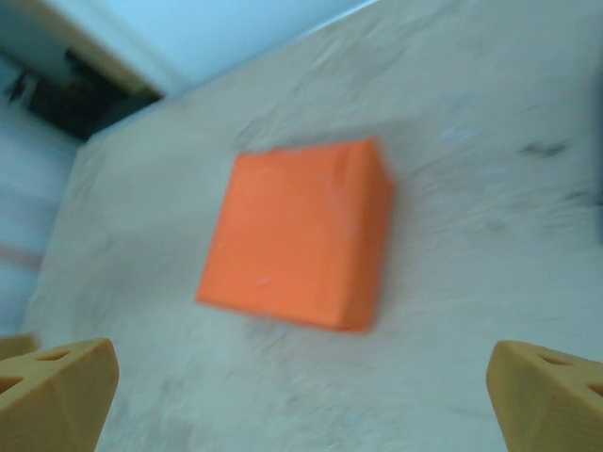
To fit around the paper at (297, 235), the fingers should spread 0.16 m.
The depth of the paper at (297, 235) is 0.30 m.
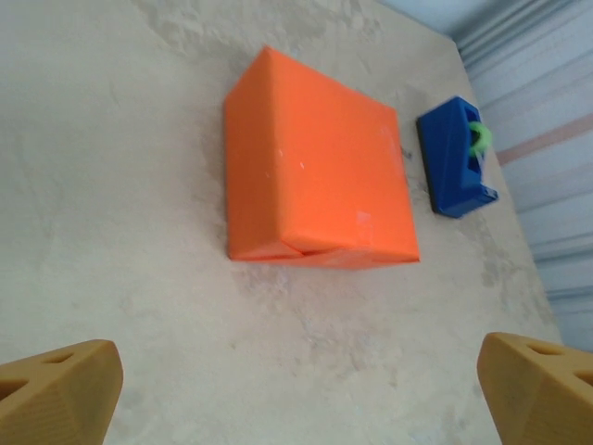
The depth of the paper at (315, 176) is 0.26 m.
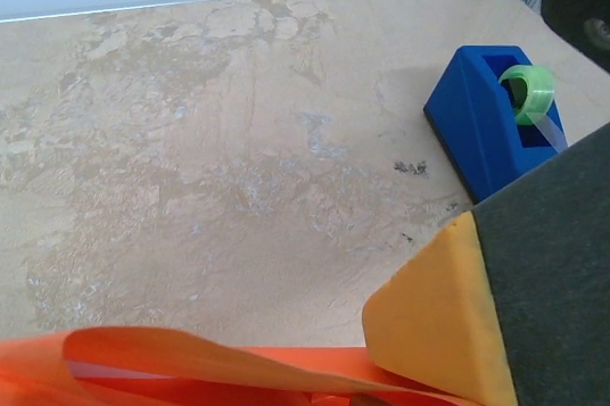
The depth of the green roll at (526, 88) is 0.32 m.
